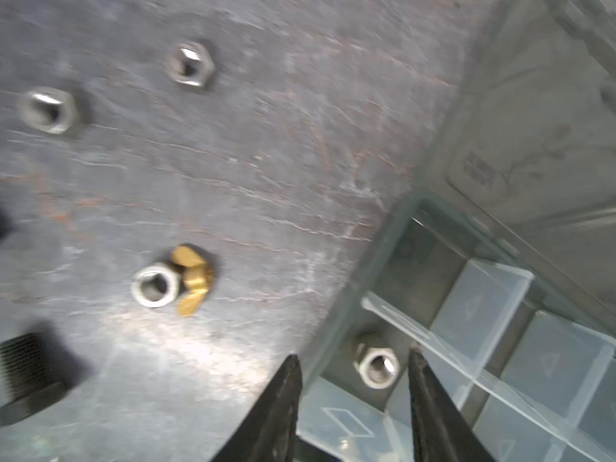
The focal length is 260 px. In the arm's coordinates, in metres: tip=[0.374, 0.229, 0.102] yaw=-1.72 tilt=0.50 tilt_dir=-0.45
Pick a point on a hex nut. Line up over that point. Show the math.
Hex nut: pixel (156, 281)
Where the gripper would land: (333, 303)
Offset right in the picture ~ -0.114 m
Offset up in the picture ~ 0.017 m
Picture right, in the arm's axes = (cos(yaw), sin(yaw)) = (cos(-1.72), sin(-1.72)) = (-0.149, -0.989)
Picture up, in the arm's axes = (-sin(yaw), cos(yaw)) = (0.989, -0.149)
Move = offset right * picture right + offset up * picture up = -0.114 * (-0.149, -0.989) + 0.017 * (0.989, -0.149) = (0.034, 0.110) m
Goal = tip + move = (0.374, 0.229) + (0.034, 0.110) = (0.408, 0.339) m
Distance to move = sqrt(0.034**2 + 0.110**2) = 0.115 m
Lined up to begin with (within 0.02 m)? 0.115 >= 0.02, so no
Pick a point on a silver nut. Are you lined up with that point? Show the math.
Silver nut: pixel (48, 109)
Where the gripper would land: (333, 303)
Offset right in the picture ~ -0.172 m
Offset up in the picture ~ 0.113 m
Picture right, in the arm's axes = (cos(yaw), sin(yaw)) = (cos(-1.72), sin(-1.72)) = (-0.149, -0.989)
Picture up, in the arm's axes = (-sin(yaw), cos(yaw)) = (0.989, -0.149)
Move = offset right * picture right + offset up * picture up = -0.172 * (-0.149, -0.989) + 0.113 * (0.989, -0.149) = (0.137, 0.153) m
Goal = tip + move = (0.374, 0.229) + (0.137, 0.153) = (0.511, 0.382) m
Distance to move = sqrt(0.137**2 + 0.153**2) = 0.205 m
Lined up (within 0.02 m)? 0.205 >= 0.02, so no
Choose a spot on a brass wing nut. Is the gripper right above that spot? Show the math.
Brass wing nut: pixel (197, 275)
Where the gripper would land: (333, 303)
Offset right in the picture ~ -0.085 m
Offset up in the picture ~ 0.023 m
Picture right, in the arm's axes = (cos(yaw), sin(yaw)) = (cos(-1.72), sin(-1.72)) = (-0.149, -0.989)
Picture up, in the arm's axes = (-sin(yaw), cos(yaw)) = (0.989, -0.149)
Move = offset right * picture right + offset up * picture up = -0.085 * (-0.149, -0.989) + 0.023 * (0.989, -0.149) = (0.035, 0.081) m
Goal = tip + move = (0.374, 0.229) + (0.035, 0.081) = (0.409, 0.310) m
Distance to move = sqrt(0.035**2 + 0.081**2) = 0.088 m
Lined up (within 0.02 m)? 0.088 >= 0.02, so no
